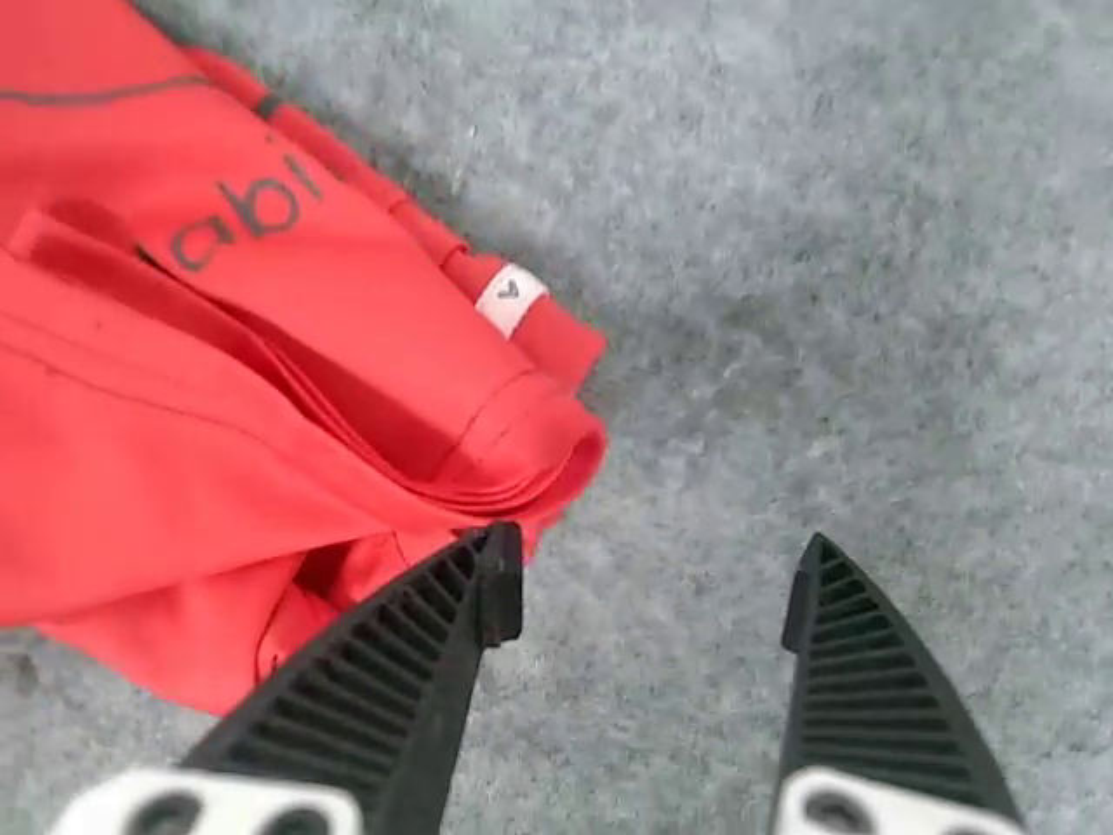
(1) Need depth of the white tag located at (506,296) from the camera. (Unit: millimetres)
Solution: 175 mm
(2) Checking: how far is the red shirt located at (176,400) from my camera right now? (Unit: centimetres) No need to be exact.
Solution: 16 cm
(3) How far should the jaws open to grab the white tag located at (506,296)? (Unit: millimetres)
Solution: 14 mm
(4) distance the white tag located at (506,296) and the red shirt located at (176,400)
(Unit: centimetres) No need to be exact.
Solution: 7 cm
